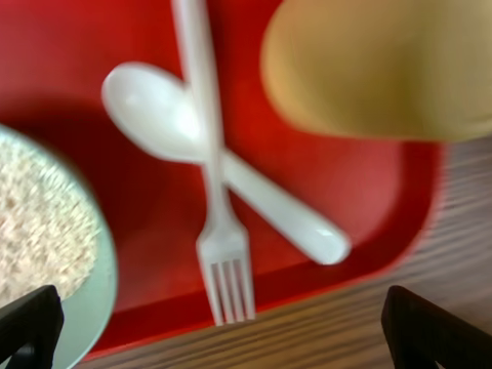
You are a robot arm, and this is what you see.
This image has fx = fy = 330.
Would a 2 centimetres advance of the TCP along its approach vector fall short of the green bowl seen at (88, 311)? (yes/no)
yes
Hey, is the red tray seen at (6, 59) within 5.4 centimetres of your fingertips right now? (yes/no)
no
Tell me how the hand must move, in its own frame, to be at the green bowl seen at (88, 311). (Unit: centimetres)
left: 5.8, then down: 3.9, then forward: 3.4
